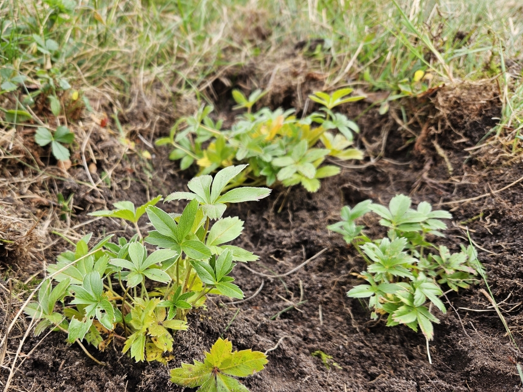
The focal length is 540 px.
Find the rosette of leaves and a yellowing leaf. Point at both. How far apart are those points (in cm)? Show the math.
Rosette of leaves: pixel (145, 274), depth ≈ 35.0 cm
Yellowing leaf: pixel (222, 385), depth ≈ 35.1 cm
Offset in the image plane ≈ 8.8 cm
Depth offset = 35.1 - 35.0 = 0.1 cm
Distance = sqrt(offset in the image plane^2 + depth offset^2) = sqrt(8.8^2 + 0.1^2) = 8.8 cm
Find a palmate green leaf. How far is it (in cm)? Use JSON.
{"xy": [215, 189], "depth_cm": 35.9}
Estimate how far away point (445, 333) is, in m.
0.405
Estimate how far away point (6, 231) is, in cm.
41.9
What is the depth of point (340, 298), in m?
0.445
